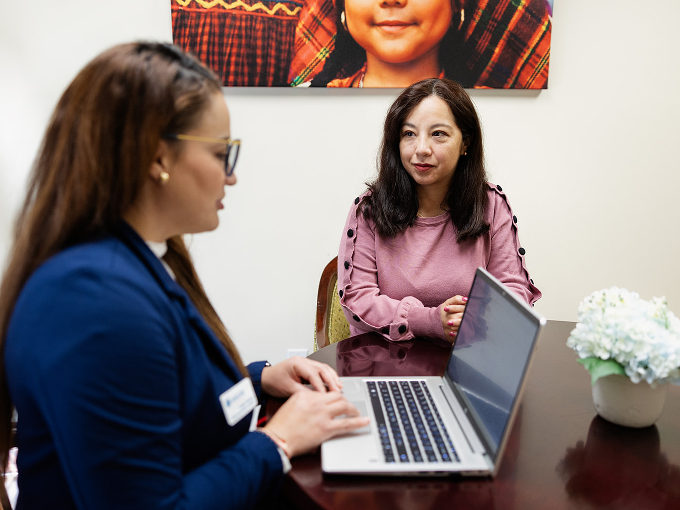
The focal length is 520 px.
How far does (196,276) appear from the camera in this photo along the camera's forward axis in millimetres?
1086

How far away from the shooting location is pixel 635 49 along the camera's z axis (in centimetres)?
254

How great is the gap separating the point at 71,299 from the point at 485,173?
5.06 feet

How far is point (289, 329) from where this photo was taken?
2725 millimetres

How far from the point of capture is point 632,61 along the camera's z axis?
2.55 m

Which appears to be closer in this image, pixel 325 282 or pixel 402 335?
pixel 402 335

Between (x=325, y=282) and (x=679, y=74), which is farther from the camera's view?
(x=679, y=74)

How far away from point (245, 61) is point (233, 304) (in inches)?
46.8

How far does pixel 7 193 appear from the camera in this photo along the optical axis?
2516 mm

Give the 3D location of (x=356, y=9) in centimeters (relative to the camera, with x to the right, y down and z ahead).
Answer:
(8, -113, 242)

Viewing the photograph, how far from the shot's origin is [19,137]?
2.49 meters

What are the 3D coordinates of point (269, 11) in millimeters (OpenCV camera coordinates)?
(-322, -1117, 2411)

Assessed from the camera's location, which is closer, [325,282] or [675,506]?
[675,506]

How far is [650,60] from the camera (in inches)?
100

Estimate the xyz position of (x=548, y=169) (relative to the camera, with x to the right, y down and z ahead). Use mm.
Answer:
(1056, -434, 2621)

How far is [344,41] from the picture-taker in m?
2.45

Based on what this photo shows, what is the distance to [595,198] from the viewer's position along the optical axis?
265 cm

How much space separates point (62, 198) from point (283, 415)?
48 cm

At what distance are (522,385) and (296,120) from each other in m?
2.05

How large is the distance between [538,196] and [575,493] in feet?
6.88

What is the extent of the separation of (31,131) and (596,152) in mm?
2762

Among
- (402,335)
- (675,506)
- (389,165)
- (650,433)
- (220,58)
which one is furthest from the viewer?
(220,58)

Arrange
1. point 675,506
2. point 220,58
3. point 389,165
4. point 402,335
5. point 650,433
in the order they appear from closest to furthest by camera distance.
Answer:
point 675,506
point 650,433
point 402,335
point 389,165
point 220,58
